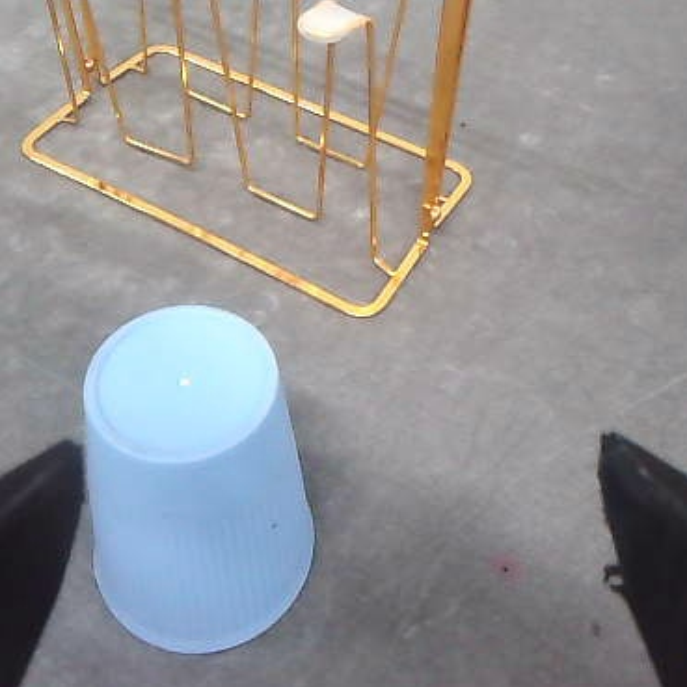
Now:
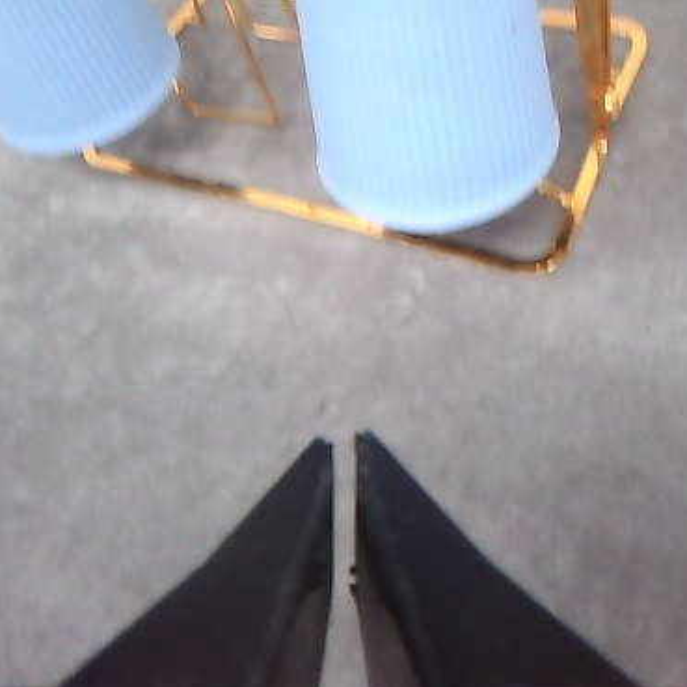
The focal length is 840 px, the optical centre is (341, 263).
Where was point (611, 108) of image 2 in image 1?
[435, 217]
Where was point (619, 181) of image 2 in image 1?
[430, 268]
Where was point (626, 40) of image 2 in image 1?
[457, 176]
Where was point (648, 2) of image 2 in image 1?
[478, 155]
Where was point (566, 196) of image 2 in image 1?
[392, 269]
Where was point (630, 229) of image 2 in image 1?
[429, 302]
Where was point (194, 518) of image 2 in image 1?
[64, 434]
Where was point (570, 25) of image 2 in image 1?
[420, 155]
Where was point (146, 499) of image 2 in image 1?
[27, 414]
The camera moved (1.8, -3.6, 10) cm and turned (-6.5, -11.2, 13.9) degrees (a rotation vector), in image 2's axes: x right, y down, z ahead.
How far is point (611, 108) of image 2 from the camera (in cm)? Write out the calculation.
In image 1: (435, 217)
Lens distortion: small
With the camera's turn undone = (435, 217) rotated by (6.5, 11.2, -13.9) degrees = (582, 74)
Shift in y = 74 - 108 = -34 px
Pixels from centre = 74 - 263 = -189 px
Depth = (focal length * move down - pixels from centre * move ahead) / shift = (840 * (-3.6) - (-189) * 10) / (-34) = (-3024 - (-1890)) / (-34) = -1134 / (-34) = 33.4 cm
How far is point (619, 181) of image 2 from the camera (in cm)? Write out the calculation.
In image 1: (430, 268)
Lens distortion: small
With the camera's turn undone = (430, 268) rotated by (6.5, 11.2, -13.9) degrees = (588, 128)
Shift in y = 128 - 181 = -53 px
Pixels from centre = 128 - 263 = -135 px
Depth = (focal length * move down - pixels from centre * move ahead) / shift = (840 * (-3.6) - (-135) * 10) / (-53) = (-3024 - (-1350)) / (-53) = -1674 / (-53) = 31.6 cm
